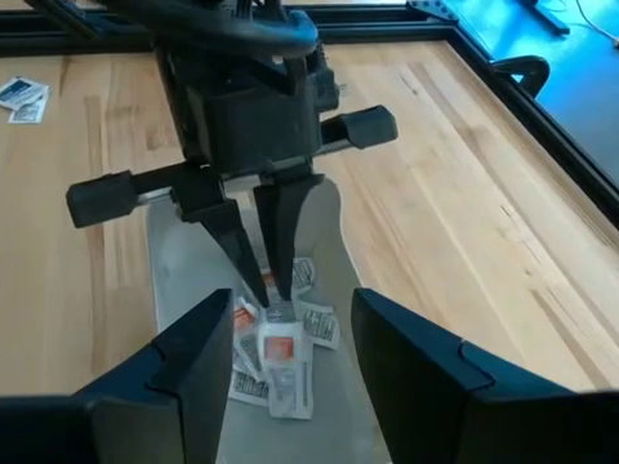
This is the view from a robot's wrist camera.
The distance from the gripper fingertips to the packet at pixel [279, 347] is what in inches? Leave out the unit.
7.9
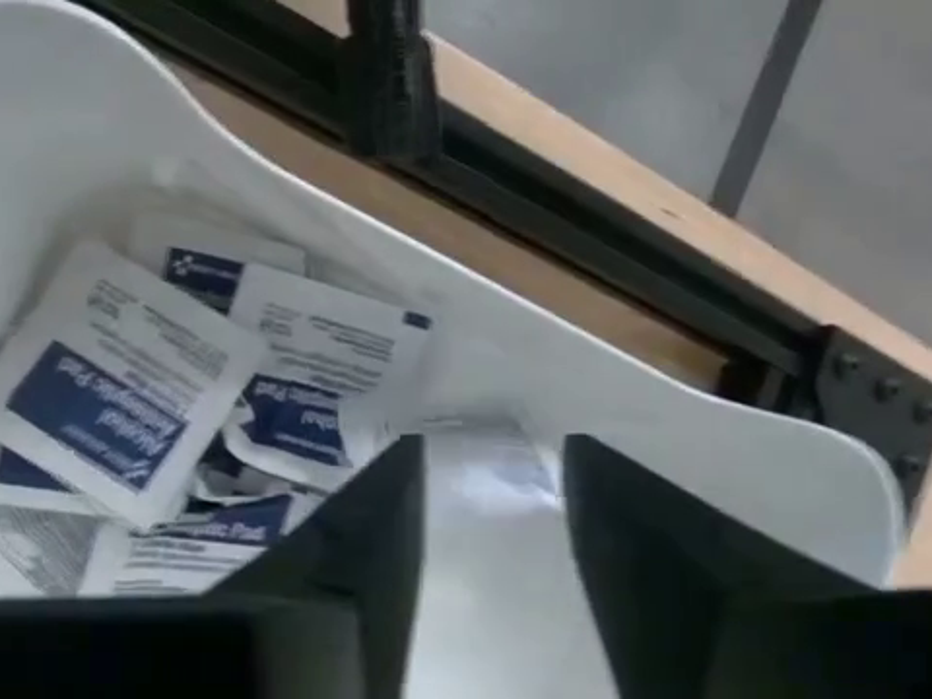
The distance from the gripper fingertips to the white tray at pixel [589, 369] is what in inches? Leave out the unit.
1.7
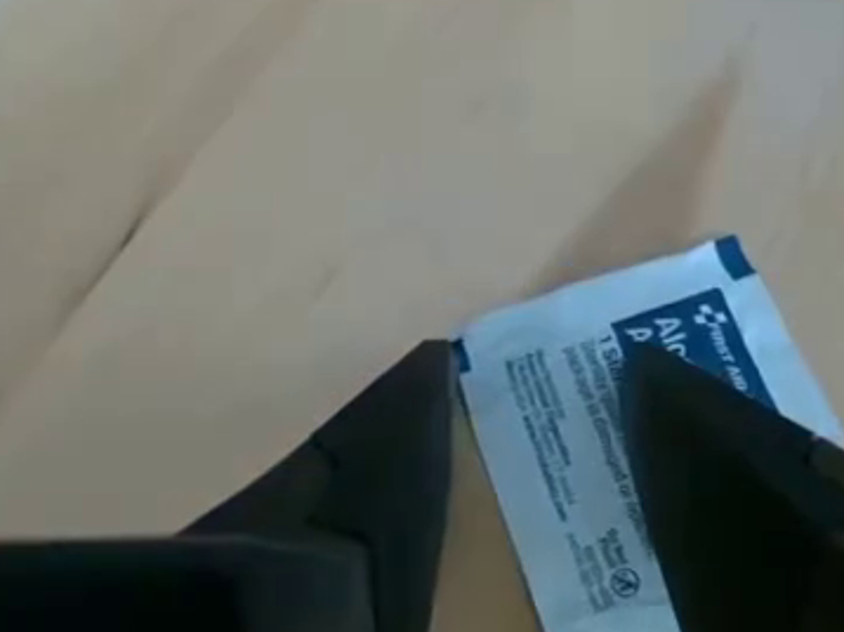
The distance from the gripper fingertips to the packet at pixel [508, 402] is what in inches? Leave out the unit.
0.3
